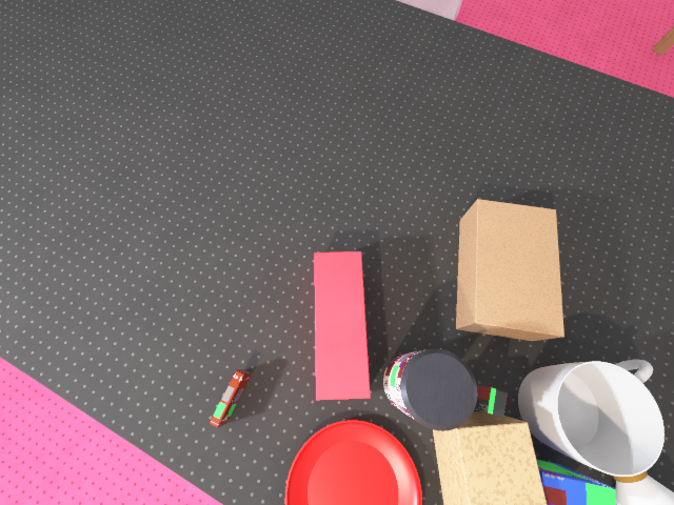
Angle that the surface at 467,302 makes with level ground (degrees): 90
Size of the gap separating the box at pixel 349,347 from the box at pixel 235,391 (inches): 3
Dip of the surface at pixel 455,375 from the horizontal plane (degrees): 0
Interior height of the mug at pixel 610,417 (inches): 3
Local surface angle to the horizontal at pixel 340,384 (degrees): 0
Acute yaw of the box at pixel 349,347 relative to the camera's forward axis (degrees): 2
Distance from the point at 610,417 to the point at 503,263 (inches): 8
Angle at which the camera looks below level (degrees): 71
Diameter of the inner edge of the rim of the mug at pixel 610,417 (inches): 4
